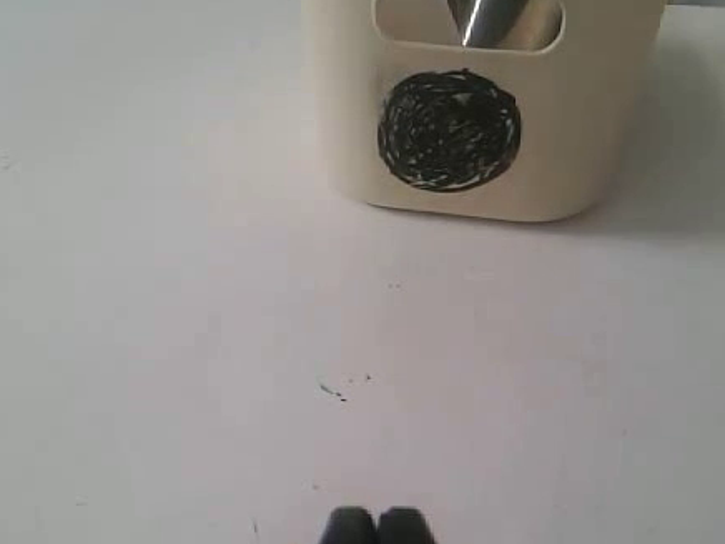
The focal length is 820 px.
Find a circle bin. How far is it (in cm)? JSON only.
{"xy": [473, 102], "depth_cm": 36.8}
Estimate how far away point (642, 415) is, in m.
0.327
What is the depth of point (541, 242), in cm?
41.5
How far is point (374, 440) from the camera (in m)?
0.313
